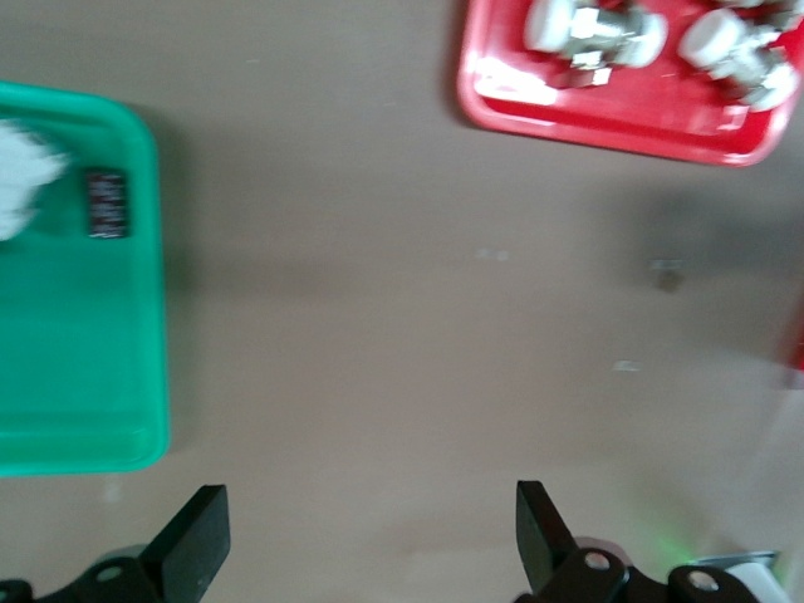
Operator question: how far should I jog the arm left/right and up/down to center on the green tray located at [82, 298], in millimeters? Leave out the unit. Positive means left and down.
(269, -47)
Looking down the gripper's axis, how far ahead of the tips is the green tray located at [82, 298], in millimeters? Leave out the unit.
256
